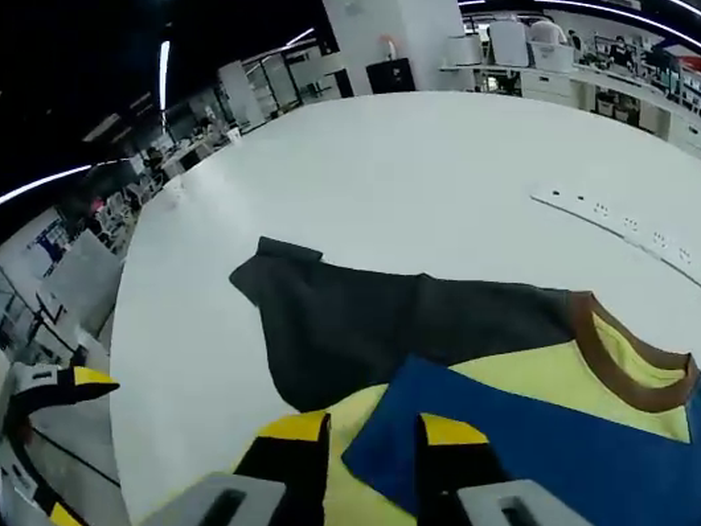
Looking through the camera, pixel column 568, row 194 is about 0.260 m away.
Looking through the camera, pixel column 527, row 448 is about 0.105 m away.
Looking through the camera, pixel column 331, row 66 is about 2.695 m away.
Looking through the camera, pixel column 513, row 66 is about 1.409 m away.
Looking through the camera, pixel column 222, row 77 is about 4.358 m away.
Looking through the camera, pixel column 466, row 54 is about 1.685 m away.
